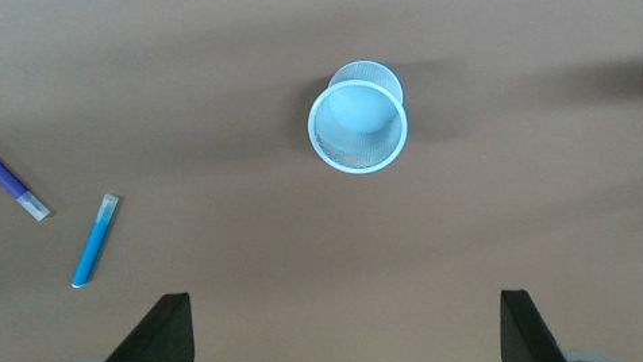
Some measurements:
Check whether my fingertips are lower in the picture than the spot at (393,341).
No.

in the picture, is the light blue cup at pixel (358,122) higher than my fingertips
Yes.

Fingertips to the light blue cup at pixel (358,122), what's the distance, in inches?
15.7 inches.

